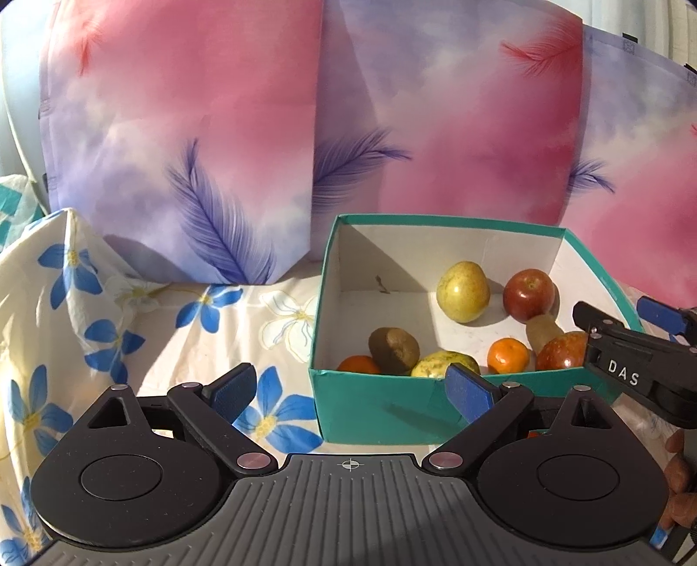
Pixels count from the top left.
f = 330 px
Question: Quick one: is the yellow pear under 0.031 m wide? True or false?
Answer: False

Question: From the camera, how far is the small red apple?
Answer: 0.342 m

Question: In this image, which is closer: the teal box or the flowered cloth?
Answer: The teal box

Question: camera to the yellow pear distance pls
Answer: 0.347 m

